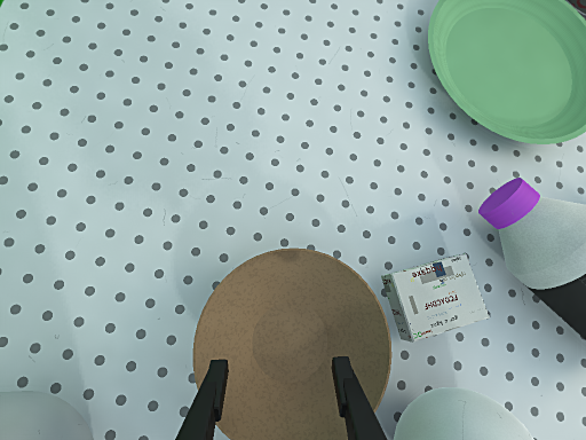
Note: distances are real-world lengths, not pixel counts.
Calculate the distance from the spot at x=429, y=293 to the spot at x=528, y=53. 0.215 meters
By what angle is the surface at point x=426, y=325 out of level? 0°
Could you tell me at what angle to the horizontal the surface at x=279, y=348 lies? 0°
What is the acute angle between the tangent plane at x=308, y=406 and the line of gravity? 50°
